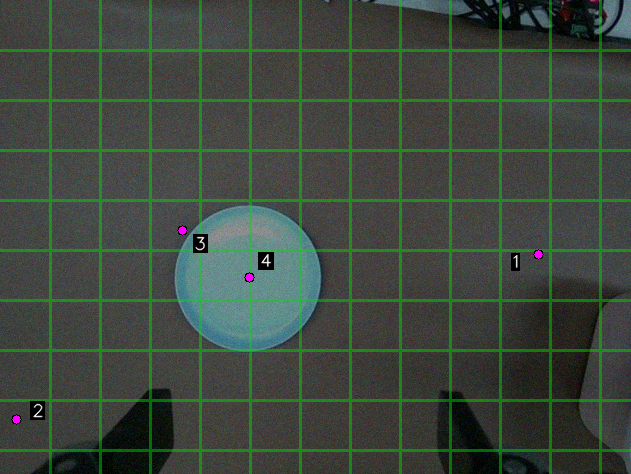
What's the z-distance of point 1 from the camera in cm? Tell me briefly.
Roughly 59.1 centimeters.

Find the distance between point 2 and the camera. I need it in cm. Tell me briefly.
It's roughly 59.1 centimeters from the lens.

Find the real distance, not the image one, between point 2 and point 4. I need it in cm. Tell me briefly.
Somewhere around 35.4 centimeters.

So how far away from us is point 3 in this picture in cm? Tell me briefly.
It's 59.8 centimeters away.

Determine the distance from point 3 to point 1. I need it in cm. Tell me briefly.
approx 47.4 centimeters

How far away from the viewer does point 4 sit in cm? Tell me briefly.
58.9 centimeters.

